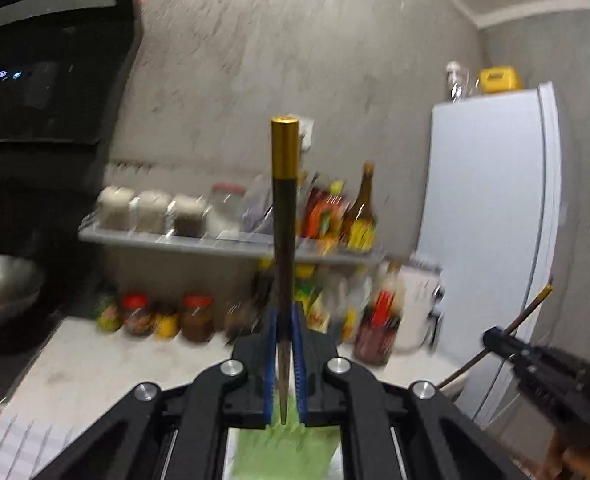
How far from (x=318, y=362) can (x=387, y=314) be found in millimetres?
669

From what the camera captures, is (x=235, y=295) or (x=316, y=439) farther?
(x=235, y=295)

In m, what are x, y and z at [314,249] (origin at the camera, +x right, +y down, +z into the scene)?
(0.053, 0.024, 0.731)

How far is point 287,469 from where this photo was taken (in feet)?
0.916

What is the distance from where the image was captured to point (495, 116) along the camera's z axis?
0.674 meters

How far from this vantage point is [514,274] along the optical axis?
2.018 ft

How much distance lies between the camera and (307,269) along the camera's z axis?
77.2 centimetres

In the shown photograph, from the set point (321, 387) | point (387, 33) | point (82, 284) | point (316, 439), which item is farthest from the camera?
point (387, 33)

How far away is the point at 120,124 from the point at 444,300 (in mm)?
1150

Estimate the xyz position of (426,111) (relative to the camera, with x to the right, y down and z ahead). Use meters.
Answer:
(0.548, -0.529, 0.953)

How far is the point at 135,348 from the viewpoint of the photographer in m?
0.566

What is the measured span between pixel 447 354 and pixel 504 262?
1.206 ft

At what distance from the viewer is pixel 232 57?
655 mm

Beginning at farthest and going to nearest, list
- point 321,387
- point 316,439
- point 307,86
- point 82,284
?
point 307,86, point 82,284, point 316,439, point 321,387

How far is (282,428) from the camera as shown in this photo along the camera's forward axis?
0.282m

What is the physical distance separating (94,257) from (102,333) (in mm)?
208

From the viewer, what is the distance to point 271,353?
84 mm

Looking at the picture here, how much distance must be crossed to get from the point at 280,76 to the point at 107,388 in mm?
912

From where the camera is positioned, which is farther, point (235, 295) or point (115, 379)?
point (235, 295)

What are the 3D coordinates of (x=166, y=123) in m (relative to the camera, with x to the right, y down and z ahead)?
(-0.337, -0.314, 0.627)

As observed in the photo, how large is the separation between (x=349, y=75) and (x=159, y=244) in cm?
78.6

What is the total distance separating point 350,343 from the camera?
0.816m
